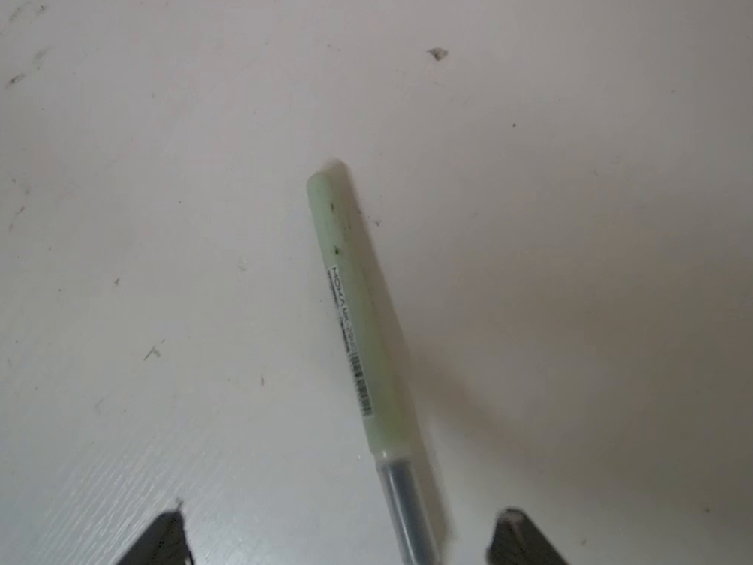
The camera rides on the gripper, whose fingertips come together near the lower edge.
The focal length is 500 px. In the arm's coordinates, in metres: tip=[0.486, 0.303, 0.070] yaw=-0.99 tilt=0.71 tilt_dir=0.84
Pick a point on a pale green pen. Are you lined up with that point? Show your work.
Pale green pen: pixel (388, 428)
Going straight down, the gripper lands at: (377, 484)
Offset right in the picture ≈ 0.003 m
Offset up in the picture ≈ 0.016 m
Picture right, in the arm's axes = (cos(yaw), sin(yaw)) = (cos(-0.99), sin(-0.99)) = (0.549, -0.836)
Picture up, in the arm's axes = (-sin(yaw), cos(yaw)) = (0.836, 0.549)
Move = offset right × picture right + offset up × picture up = 0.003 × (0.549, -0.836) + 0.016 × (0.836, 0.549) = (0.015, 0.006) m
Target = tip + move = (0.486, 0.303) + (0.015, 0.006) = (0.501, 0.309) m
Distance to move = √(0.015² + 0.006²) = 0.016 m
Lined up (within 0.02 m)? 0.016 < 0.02, so yes
